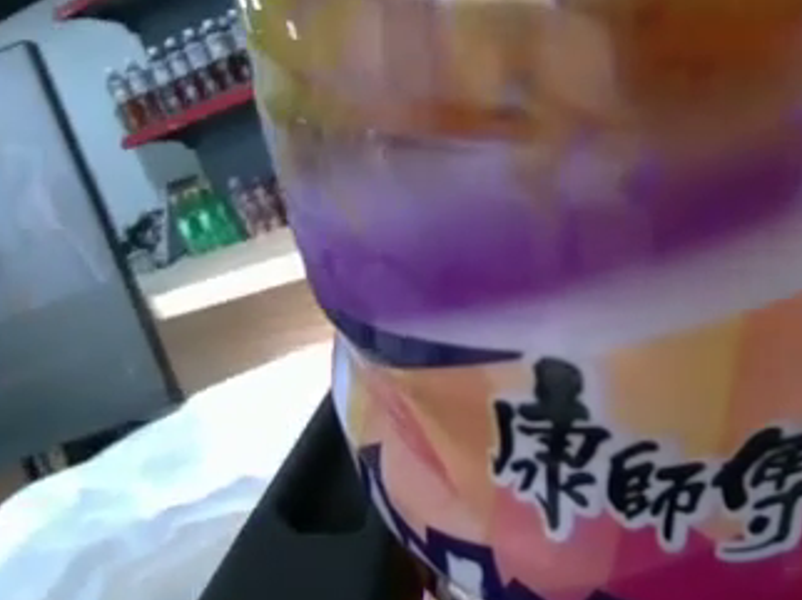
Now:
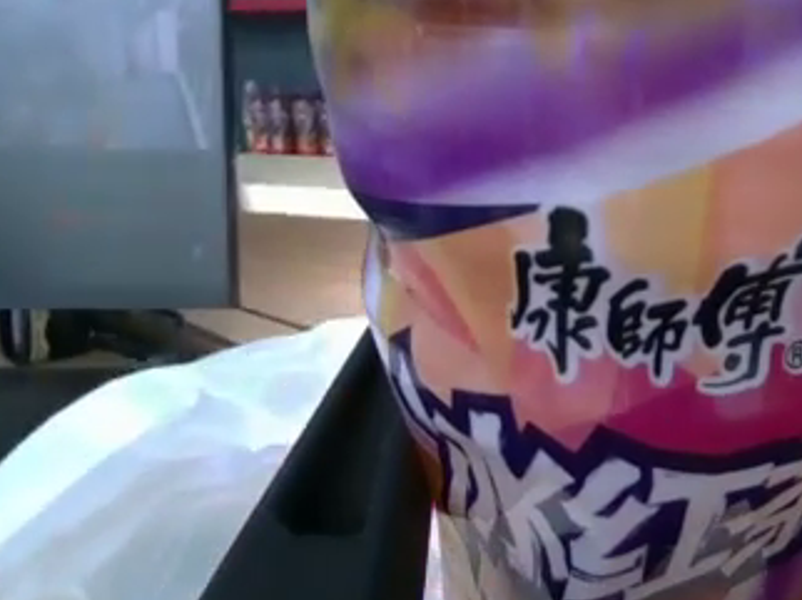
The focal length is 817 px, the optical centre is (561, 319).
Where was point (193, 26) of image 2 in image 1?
[59, 187]
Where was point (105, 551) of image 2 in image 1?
out of view
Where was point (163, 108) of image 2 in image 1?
[60, 260]
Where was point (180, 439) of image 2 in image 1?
[85, 527]
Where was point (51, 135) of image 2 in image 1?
out of view
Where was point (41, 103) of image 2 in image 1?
out of view
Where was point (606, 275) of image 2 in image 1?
moved
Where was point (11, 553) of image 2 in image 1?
out of view
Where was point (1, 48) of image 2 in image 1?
out of view
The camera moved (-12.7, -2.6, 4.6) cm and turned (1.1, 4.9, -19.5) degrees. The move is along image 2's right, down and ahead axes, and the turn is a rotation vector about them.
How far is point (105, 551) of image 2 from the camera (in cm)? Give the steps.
Same point in image 1: out of view, so can't triangulate
Depth: about 31.0 cm
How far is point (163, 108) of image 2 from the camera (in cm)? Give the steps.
Same point in image 1: (60, 260)
Lens distortion: small
Corrected for the turn = (60, 260) rotated by (-1.1, -4.9, 19.5) degrees = (11, 88)
Disparity in x = 11 - 163 = -152 px
Pixels from centre = 11 - 561 = -550 px
Depth = (focal length * move right - pixels from centre * move ahead) / disparity = (817 * (-12.7) - (-550) * 4.6) / (-152) = (-10375.9 - (-2530)) / (-152) = -7845.9 / (-152) = 51.6 cm
